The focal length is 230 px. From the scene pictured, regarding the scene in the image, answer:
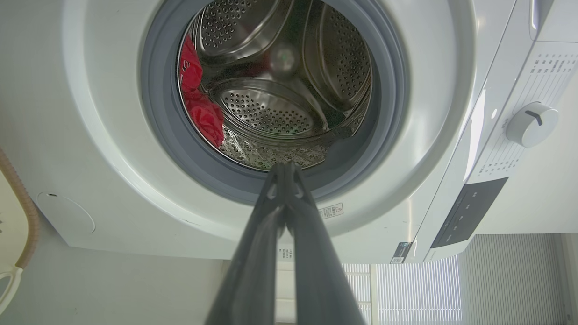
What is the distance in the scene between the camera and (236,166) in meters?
0.444

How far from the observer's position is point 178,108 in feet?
1.258

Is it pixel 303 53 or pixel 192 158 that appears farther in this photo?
pixel 303 53

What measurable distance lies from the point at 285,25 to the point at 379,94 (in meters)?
0.409

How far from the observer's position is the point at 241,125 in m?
0.731

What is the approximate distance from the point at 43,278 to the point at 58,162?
0.303m

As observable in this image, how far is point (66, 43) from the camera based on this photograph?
0.834ft

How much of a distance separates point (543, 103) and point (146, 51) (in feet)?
1.636

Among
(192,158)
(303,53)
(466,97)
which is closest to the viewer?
(466,97)

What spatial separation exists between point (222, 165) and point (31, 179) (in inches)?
12.81

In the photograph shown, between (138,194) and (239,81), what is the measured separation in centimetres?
42.5

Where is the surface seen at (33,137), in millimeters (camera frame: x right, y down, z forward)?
(-382, -37, 327)

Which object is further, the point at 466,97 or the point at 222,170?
the point at 222,170

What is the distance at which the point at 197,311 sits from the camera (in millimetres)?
1174

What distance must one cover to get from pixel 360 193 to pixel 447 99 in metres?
0.181

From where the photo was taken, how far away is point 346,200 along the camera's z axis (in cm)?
39.0

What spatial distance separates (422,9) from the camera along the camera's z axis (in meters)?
0.236

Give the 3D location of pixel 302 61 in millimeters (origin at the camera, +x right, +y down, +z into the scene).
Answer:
(37, -277, 626)

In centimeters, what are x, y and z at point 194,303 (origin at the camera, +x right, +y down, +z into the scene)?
(-47.4, 70.7, 115.5)

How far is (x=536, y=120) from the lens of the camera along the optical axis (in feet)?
0.890

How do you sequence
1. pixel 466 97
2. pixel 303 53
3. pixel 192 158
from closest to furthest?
pixel 466 97 < pixel 192 158 < pixel 303 53

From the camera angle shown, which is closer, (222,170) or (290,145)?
(222,170)

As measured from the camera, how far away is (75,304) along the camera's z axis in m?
0.529
